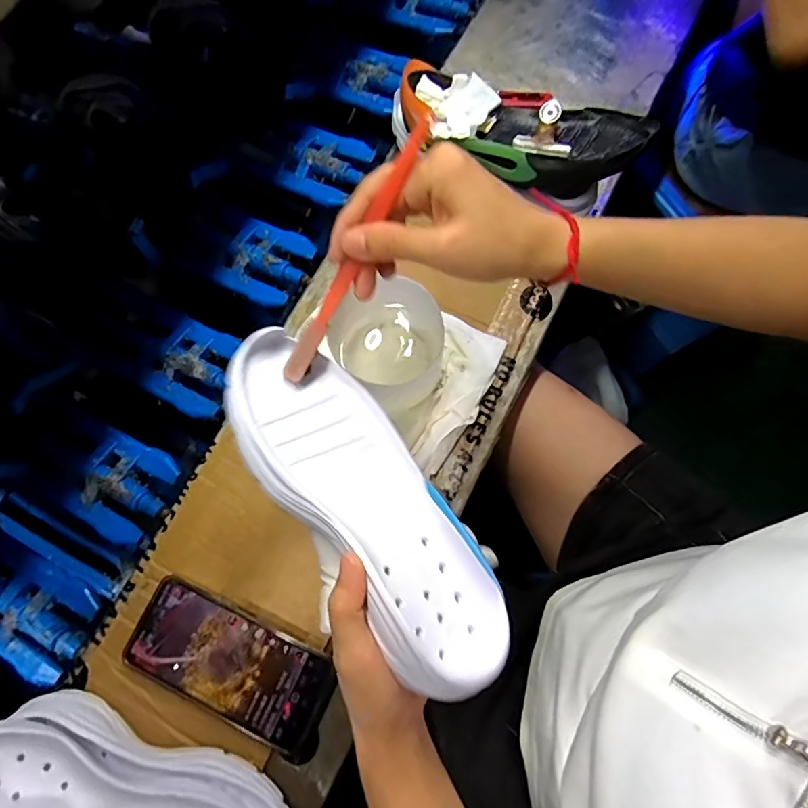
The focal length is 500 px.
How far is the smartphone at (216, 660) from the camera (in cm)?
40.5
